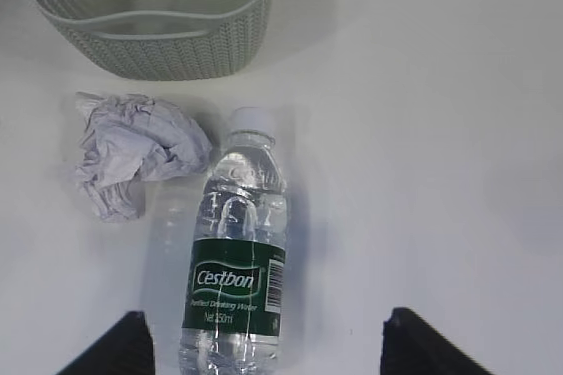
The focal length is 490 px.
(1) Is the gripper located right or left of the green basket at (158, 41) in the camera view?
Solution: right
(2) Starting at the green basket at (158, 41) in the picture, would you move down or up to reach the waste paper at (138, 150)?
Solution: down
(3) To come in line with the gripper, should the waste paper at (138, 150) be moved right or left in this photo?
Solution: right
